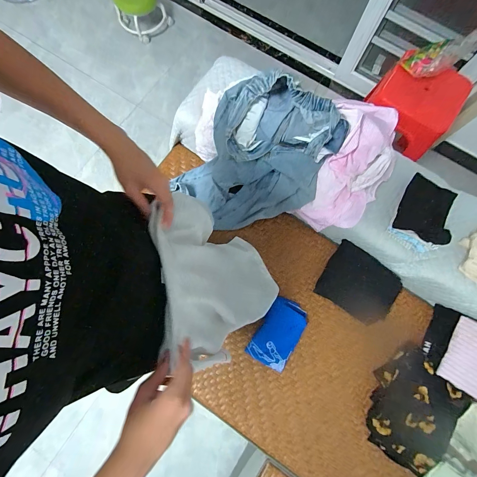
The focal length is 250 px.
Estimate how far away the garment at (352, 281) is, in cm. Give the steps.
Edges: (326, 263), (392, 305)
Actual size ≈ 26.0 cm
Size in the image = √((392 - 326)² + (305 - 263)²) = 78 px
Depth = focal length × actual size / size in the image = 250 × 26.0 / 78 = 83.3 cm
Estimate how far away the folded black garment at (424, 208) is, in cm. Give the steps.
Edges: (396, 213), (451, 237)
Actual size ≈ 17.2 cm
Size in the image = √((451 - 396)² + (237 - 213)²) = 60 px
Depth = focal length × actual size / size in the image = 250 × 17.2 / 60 = 71.7 cm
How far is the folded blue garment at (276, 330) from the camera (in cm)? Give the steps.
Edges: (295, 302), (262, 364)
Actual size ≈ 22.3 cm
Size in the image = √((295 - 262)² + (364 - 302)²) = 70 px
Depth = focal length × actual size / size in the image = 250 × 22.3 / 70 = 79.6 cm
